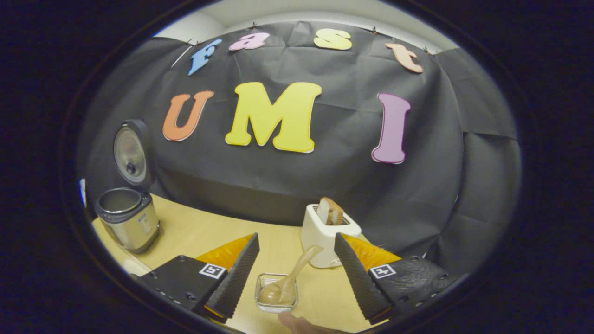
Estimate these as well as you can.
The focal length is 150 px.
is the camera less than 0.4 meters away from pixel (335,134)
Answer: no
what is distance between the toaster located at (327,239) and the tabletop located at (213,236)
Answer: around 0.381 meters
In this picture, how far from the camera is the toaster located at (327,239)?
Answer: around 0.327 meters
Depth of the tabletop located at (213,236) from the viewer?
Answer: around 0.443 meters
